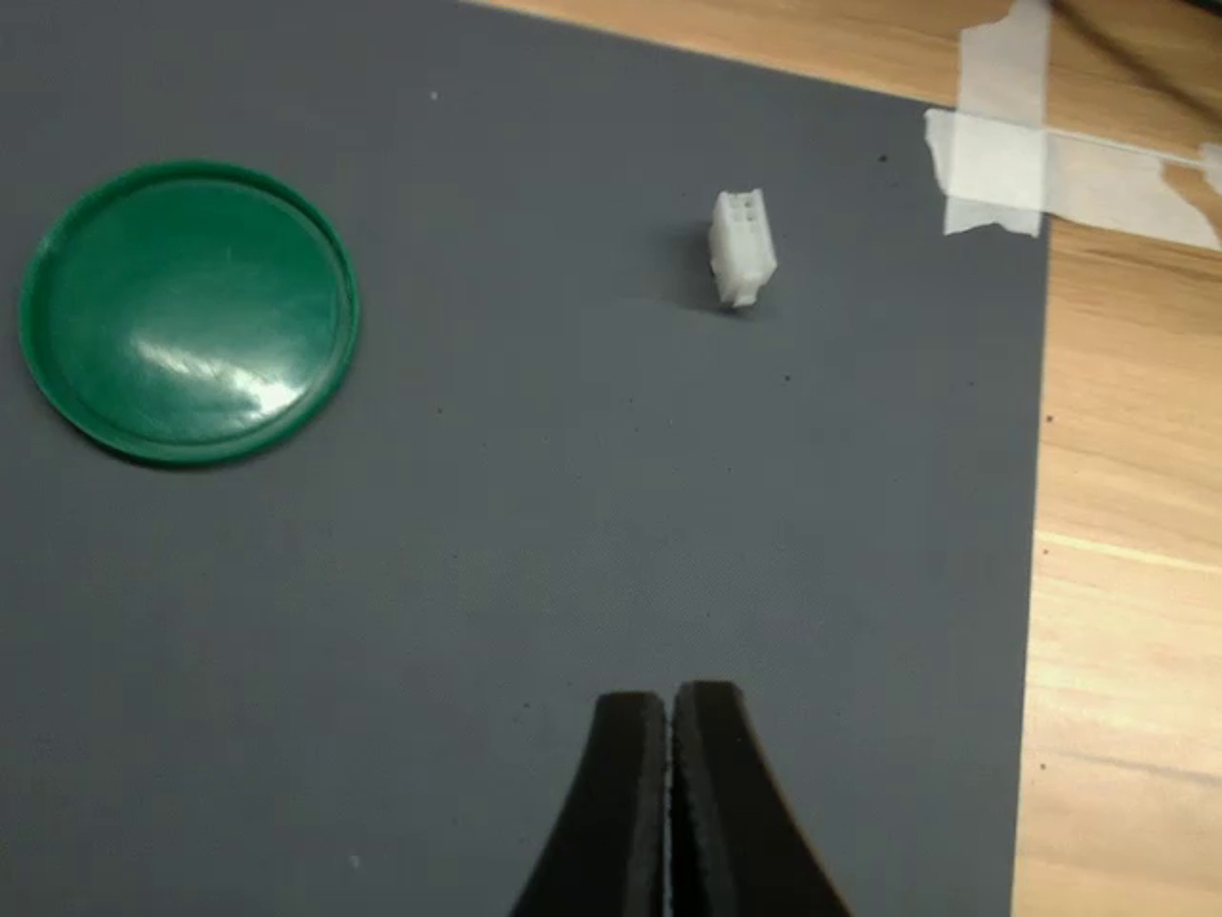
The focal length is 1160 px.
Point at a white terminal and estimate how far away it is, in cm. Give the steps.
Location: (739, 237)
Edges: (729, 194), (752, 302)
Span in pixels = √((752 − 729)² + (302 − 194)²) = 110 px
True span ≈ 3.1 cm
Depth = focal length × true span ÷ span in pixels = 1160 × 3.1 ÷ 110 = 32.7 cm
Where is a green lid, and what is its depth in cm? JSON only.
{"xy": [188, 297], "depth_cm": 32.1}
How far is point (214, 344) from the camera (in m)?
0.32
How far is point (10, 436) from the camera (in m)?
0.31
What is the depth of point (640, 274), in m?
0.34
